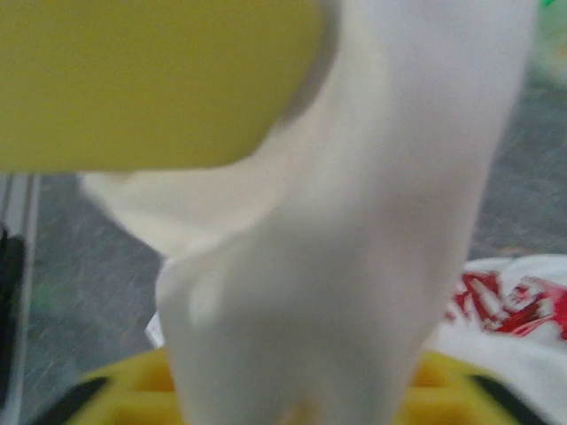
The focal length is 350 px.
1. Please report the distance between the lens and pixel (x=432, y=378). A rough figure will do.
About 6 centimetres
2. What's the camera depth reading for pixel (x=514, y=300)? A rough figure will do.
About 23 centimetres
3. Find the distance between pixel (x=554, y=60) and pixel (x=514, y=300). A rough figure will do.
About 46 centimetres
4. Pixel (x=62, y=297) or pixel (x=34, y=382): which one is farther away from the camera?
Pixel (x=62, y=297)
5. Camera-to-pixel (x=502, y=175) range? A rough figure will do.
About 37 centimetres
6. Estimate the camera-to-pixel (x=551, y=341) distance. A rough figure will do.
About 20 centimetres
